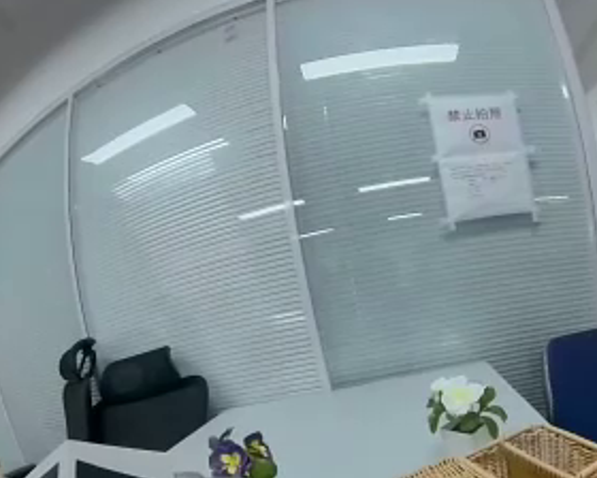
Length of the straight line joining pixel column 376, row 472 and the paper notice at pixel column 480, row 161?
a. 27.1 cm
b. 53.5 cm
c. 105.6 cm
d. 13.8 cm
c
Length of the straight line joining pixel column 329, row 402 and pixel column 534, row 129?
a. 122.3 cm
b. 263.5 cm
a
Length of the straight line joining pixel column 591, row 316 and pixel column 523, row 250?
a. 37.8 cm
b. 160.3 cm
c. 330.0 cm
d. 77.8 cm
a
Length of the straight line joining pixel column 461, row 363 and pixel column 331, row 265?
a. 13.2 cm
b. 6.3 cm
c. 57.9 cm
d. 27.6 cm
c
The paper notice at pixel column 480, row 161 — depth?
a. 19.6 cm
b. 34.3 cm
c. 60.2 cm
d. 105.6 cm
d
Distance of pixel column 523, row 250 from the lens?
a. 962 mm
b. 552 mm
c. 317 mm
a
